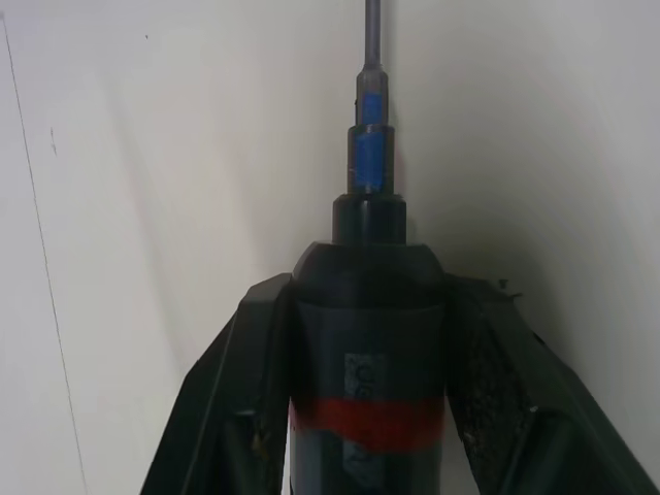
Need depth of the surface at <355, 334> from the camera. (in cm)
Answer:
~7.5cm
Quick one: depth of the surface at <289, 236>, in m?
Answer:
~0.103m
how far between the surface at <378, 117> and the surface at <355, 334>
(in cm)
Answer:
~4.8cm
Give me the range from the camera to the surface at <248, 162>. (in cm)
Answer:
~11.0cm
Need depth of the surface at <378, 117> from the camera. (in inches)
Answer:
~3.6in
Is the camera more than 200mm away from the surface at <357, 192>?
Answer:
no
